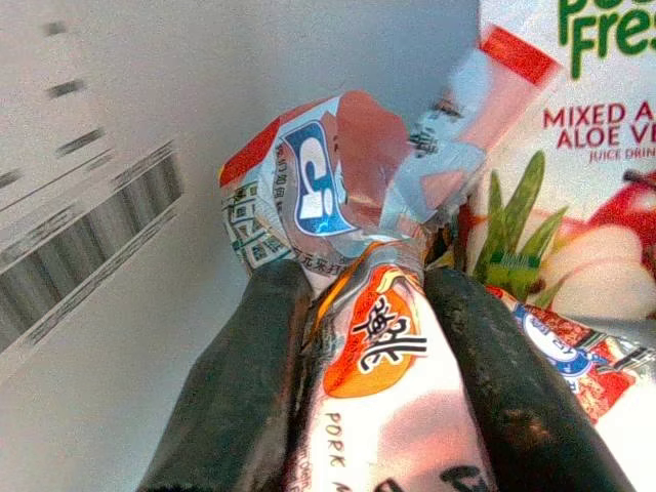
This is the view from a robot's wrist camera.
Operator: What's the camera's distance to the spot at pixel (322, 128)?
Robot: It's 98 millimetres away.
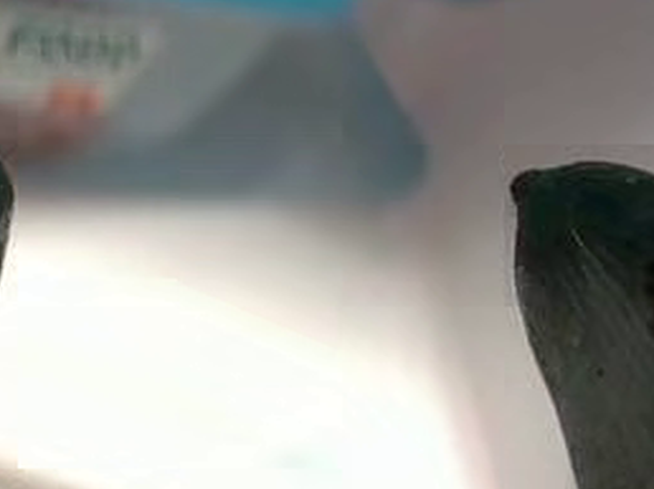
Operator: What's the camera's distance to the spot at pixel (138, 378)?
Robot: It's 233 millimetres away.
